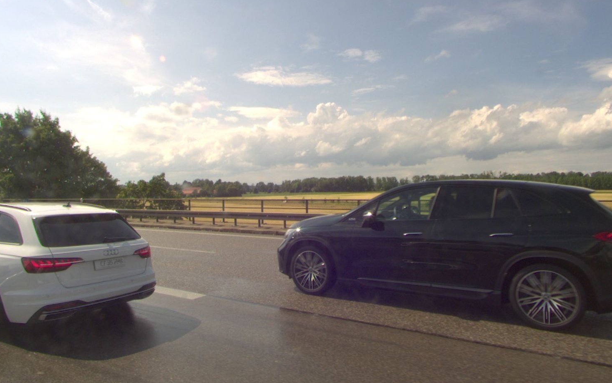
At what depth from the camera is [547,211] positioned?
15.4ft

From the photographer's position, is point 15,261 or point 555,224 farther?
point 555,224

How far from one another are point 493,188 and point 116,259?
4.59m

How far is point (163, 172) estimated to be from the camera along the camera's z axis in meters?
37.8

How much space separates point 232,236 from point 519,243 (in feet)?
36.9

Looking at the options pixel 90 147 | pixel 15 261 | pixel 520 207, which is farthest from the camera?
pixel 90 147

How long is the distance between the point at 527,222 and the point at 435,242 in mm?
1034

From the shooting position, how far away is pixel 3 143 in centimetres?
3333

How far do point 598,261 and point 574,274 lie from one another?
0.82ft

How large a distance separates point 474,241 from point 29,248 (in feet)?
16.5

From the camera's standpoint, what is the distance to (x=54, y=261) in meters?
4.03

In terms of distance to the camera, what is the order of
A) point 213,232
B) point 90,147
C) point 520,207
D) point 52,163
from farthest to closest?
point 90,147 → point 52,163 → point 213,232 → point 520,207

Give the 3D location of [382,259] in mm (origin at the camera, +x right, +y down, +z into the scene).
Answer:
(1033, 892, 5618)

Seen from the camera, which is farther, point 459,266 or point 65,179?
point 65,179

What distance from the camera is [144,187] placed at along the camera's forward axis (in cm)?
3625

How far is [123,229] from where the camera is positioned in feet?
15.8

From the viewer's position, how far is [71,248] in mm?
4156

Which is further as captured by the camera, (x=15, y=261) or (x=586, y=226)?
(x=586, y=226)

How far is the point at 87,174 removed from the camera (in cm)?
3723

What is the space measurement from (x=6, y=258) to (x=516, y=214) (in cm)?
575

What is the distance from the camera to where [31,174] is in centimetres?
3426

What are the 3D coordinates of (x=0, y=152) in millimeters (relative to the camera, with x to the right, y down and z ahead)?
(-25719, -3177, 32671)

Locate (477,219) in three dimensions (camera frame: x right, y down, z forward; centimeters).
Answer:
(209, 33, 512)
